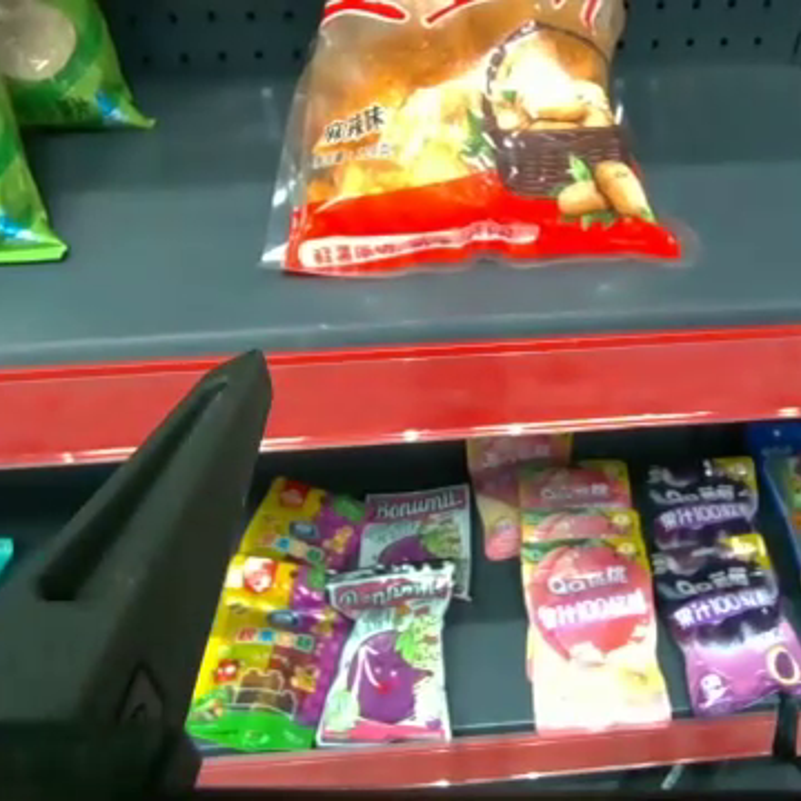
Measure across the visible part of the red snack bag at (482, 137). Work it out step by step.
True span ≈ 15.2 cm
Opposite edges: (288, 137), (626, 137)
Apparent span = 626 − 288 = 338 px
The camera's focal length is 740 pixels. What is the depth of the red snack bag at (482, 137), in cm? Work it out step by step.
Distance = focal length × true span ÷ apparent span = 740 × 15.2 ÷ 338 = 33.3 cm
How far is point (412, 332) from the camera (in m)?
0.298
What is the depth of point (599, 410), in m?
0.305
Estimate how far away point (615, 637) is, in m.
0.634
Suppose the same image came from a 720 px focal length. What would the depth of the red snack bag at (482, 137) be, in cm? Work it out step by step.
Distance = focal length × true span ÷ apparent span = 720 × 15.2 ÷ 338 = 32.4 cm
